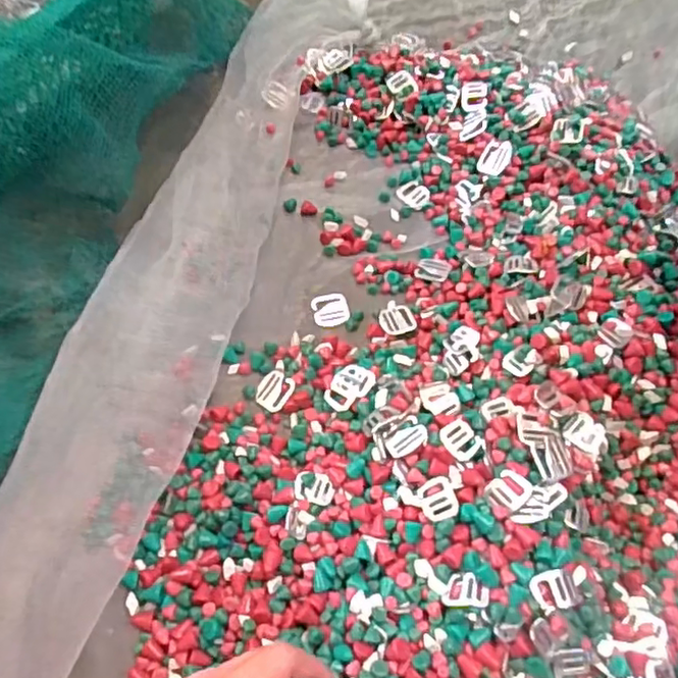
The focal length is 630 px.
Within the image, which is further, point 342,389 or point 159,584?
point 342,389

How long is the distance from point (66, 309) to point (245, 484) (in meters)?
0.23

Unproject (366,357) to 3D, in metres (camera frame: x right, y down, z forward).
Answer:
(0.025, 0.017, 0.584)

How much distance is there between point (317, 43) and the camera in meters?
0.72

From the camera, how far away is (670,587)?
0.50m

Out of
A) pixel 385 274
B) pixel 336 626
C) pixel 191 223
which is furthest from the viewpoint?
pixel 385 274

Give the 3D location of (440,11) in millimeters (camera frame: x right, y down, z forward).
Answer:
(131, -420, 810)

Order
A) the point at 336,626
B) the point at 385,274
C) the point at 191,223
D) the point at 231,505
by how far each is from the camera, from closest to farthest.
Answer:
1. the point at 336,626
2. the point at 231,505
3. the point at 191,223
4. the point at 385,274

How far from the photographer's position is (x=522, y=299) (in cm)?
60.2

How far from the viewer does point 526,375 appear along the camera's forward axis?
1.793ft

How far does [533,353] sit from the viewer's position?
0.56 metres

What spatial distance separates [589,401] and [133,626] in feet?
1.33

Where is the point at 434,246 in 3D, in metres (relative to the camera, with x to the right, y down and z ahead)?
(0.100, -0.096, 0.656)

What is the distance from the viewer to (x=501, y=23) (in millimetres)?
819

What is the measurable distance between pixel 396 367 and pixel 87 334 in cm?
26.8

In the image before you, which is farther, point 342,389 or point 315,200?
point 315,200

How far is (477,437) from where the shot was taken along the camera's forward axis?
1.677 ft

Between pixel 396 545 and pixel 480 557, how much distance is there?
2.58 inches

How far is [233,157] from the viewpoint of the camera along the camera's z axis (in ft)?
2.03

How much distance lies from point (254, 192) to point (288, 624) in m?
0.39

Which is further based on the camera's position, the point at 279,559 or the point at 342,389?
the point at 342,389

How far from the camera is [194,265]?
0.53 m

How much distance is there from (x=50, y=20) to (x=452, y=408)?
47.8 cm
